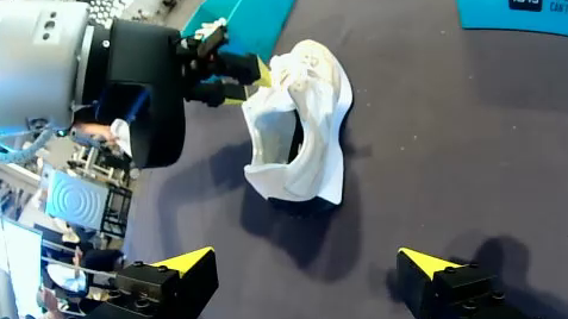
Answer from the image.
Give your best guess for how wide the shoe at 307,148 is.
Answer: 0.129 metres
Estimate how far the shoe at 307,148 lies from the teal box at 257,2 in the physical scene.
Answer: 0.428 metres
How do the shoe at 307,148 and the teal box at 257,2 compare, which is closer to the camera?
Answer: the shoe
